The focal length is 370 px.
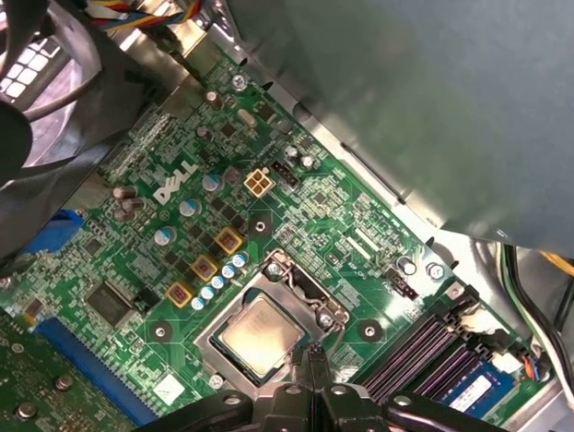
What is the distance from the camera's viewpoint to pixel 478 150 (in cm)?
8.0

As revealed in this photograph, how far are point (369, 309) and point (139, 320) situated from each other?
4.63 inches

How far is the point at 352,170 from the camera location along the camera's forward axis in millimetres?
184

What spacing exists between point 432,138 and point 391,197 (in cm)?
9.2

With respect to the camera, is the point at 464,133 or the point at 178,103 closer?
the point at 464,133

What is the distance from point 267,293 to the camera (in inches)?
6.98

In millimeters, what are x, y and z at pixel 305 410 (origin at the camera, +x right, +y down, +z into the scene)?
(5, 51, 95)

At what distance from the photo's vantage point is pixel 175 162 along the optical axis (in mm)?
183

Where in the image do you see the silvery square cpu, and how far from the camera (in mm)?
[259, 337], 178 mm

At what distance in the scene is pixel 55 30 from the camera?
4.24 inches

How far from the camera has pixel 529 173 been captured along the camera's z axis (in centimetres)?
7.1

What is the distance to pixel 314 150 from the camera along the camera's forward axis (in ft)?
0.585

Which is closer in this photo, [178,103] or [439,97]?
[439,97]

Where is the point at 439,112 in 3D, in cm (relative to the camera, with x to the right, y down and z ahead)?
(3.3, -2.3, 8.0)

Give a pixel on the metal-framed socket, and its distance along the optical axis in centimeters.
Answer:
[308,293], 17.9 centimeters

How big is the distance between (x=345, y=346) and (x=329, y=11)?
150mm

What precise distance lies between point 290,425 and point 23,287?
17.4 cm

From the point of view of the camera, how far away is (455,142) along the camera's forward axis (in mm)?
86

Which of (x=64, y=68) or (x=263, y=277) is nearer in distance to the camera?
(x=64, y=68)
